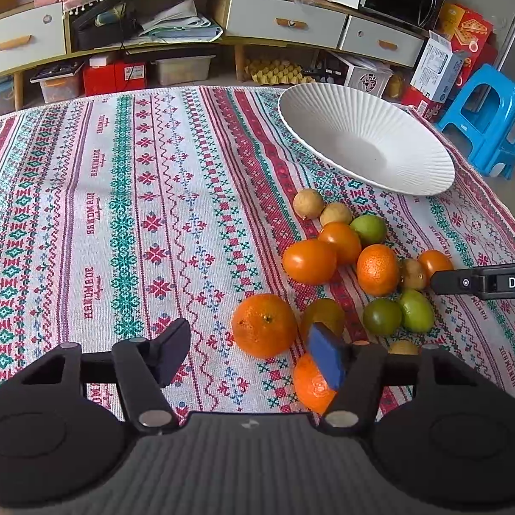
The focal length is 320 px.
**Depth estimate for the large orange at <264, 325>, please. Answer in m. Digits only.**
0.167

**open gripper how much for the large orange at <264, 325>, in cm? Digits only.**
3.7

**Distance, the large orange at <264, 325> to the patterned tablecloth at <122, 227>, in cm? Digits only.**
13.4

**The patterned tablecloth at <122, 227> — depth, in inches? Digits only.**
9.0

